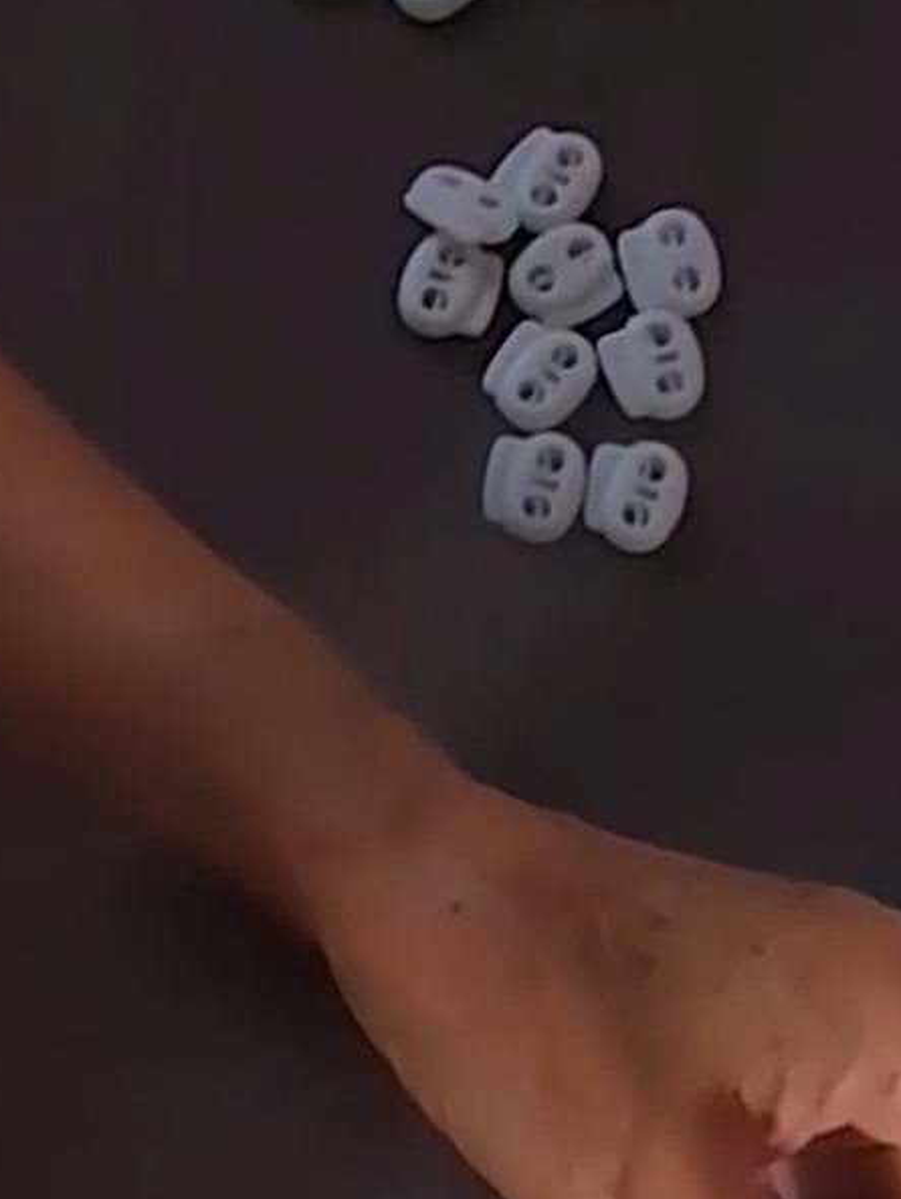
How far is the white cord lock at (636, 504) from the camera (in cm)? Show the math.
Endpoints: (638, 441), (638, 554)
Actual span ~ 2.2 cm
Span in pixels = 554 - 441 = 113 px
Focal length ~ 1590 px
Distance = focal length * actual span / span in pixels = 1590 * 2.2 / 113 = 31.0 cm
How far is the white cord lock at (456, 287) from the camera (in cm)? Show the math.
Endpoints: (396, 289), (502, 288)
Actual span ~ 2.1 cm
Span in pixels = sqrt((502 - 396)**2 + (289 - 288)**2) = 106 px
Distance = focal length * actual span / span in pixels = 1590 * 2.1 / 106 = 31.5 cm
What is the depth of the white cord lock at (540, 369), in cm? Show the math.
Endpoints: (575, 332), (512, 426)
Actual span ~ 2.3 cm
Span in pixels = sqrt((575 - 512)**2 + (426 - 332)**2) = 113 px
Distance = focal length * actual span / span in pixels = 1590 * 2.3 / 113 = 32.4 cm
